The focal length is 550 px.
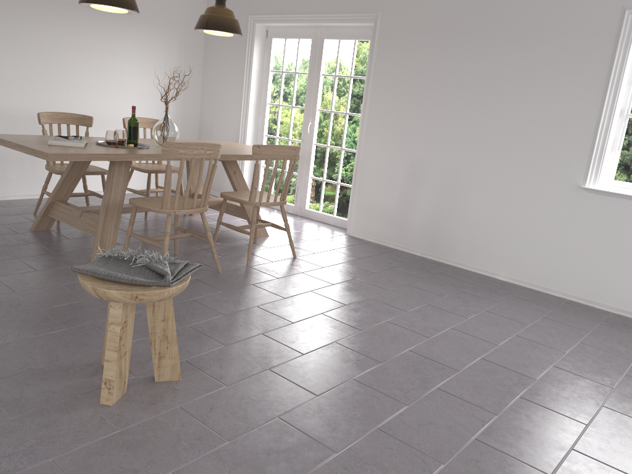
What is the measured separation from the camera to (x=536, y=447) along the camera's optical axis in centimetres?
217

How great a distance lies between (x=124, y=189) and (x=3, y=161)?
199 cm

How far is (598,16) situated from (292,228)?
3111 mm

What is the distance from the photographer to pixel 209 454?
6.25 ft

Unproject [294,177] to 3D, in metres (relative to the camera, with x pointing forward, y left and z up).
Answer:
(6.13, 0.25, 0.67)

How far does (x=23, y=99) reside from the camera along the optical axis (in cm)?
516

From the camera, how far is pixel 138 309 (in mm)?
3058

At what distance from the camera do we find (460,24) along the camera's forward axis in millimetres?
4487

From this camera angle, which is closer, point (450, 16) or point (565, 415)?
point (565, 415)

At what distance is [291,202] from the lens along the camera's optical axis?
20.3 ft

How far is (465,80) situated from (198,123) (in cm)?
349

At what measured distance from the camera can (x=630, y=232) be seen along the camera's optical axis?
386cm

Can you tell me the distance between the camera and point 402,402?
240 centimetres

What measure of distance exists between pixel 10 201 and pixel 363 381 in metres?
4.22

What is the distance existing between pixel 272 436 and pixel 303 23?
4.58m

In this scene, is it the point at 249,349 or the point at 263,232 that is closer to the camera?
the point at 249,349

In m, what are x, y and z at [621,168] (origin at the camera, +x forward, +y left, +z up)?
(4.03, -2.25, 0.50)

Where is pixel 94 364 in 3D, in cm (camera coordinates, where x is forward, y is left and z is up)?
(242, 98, -56)

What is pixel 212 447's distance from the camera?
1.94 metres

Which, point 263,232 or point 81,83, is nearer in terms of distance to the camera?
point 263,232

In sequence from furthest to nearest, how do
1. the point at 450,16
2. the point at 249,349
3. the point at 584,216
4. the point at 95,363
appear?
the point at 450,16 → the point at 584,216 → the point at 249,349 → the point at 95,363

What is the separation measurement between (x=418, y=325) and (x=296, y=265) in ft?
4.07

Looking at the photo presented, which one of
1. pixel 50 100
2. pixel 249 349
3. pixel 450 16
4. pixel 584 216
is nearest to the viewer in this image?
pixel 249 349
